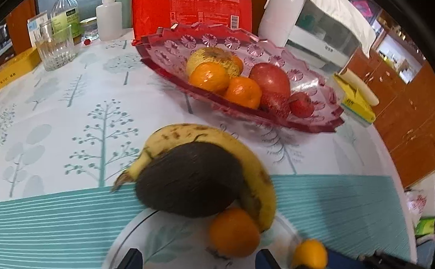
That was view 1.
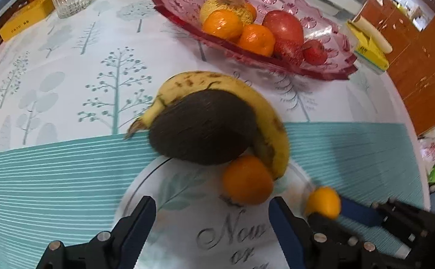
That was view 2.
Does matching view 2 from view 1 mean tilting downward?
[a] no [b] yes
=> b
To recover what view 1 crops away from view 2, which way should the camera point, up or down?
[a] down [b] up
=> a
